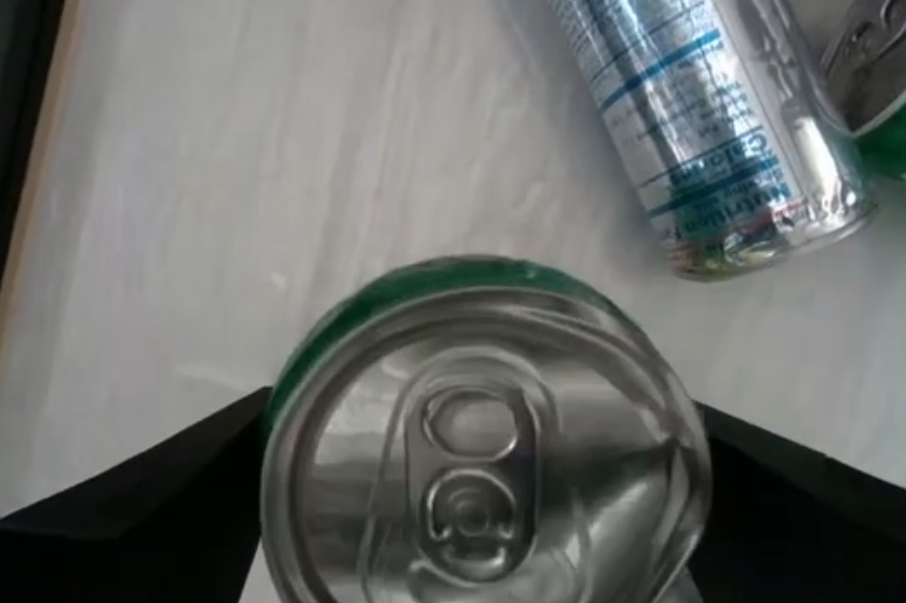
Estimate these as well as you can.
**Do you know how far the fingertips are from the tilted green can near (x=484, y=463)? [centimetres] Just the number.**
3.8

